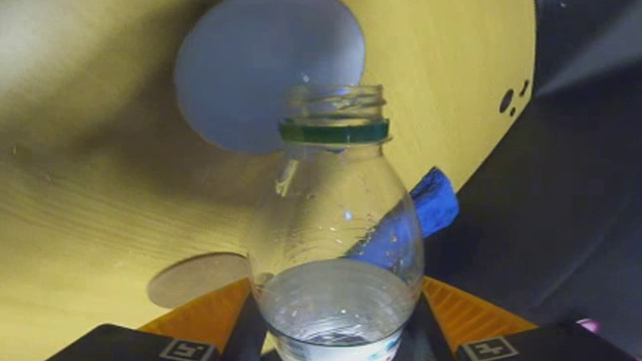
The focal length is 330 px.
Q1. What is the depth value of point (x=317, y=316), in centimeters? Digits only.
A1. 10

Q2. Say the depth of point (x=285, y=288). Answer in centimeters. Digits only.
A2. 10

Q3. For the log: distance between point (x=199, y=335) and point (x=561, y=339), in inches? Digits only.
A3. 4

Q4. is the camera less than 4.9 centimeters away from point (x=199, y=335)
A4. No.

